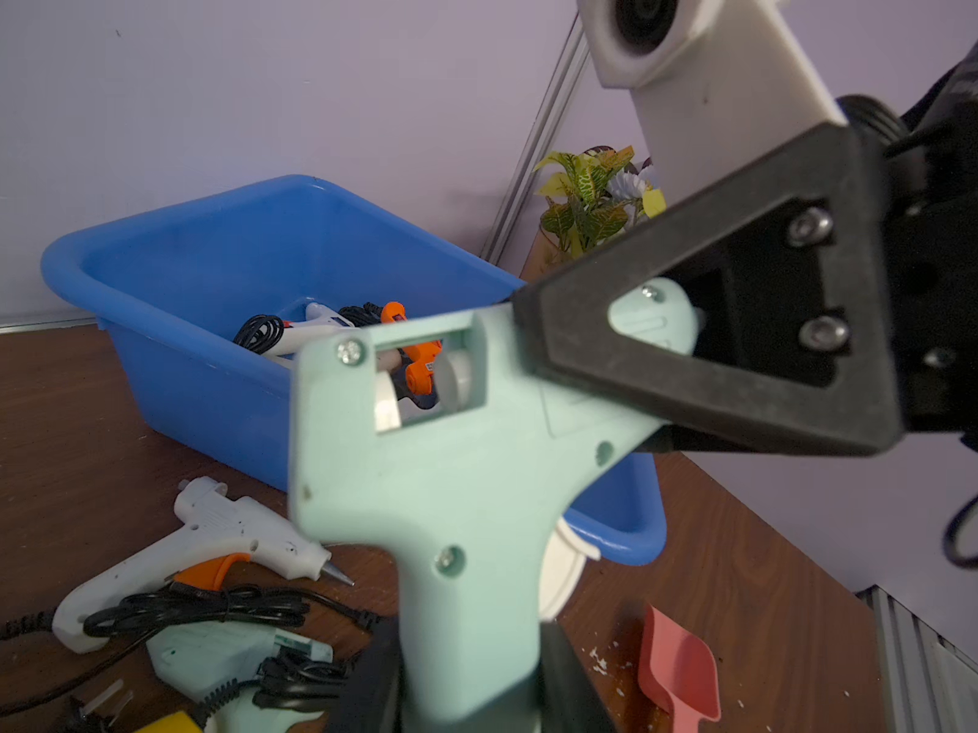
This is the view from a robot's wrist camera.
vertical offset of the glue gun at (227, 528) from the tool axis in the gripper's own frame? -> You'd move 0.095 m down.
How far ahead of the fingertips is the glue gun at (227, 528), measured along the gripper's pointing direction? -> That'd be 0.130 m.
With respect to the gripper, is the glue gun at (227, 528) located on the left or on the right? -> My answer: left.
